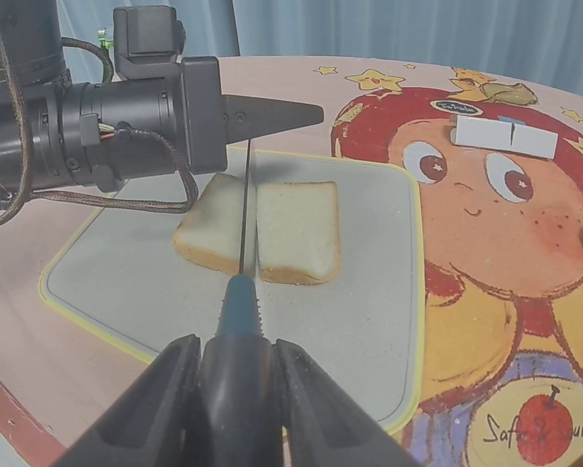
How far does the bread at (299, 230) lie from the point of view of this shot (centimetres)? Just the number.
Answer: 18.6
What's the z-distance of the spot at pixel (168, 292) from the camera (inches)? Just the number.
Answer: 6.7
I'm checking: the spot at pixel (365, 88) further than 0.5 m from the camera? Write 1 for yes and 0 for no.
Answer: 0
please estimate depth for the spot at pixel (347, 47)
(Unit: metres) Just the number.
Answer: 0.845
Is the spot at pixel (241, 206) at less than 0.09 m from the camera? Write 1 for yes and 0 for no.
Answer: 0
